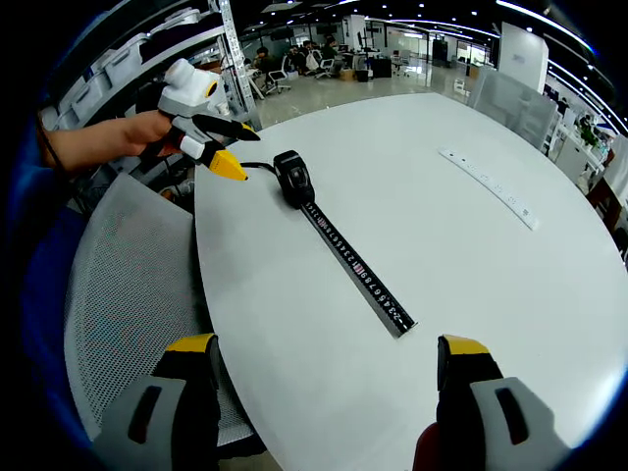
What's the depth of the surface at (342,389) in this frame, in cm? 19.1
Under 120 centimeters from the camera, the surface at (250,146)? yes
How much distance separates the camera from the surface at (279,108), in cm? 291.1
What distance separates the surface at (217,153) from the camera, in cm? 21.6
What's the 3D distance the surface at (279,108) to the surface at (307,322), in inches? 141.5
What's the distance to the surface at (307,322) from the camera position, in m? 0.244
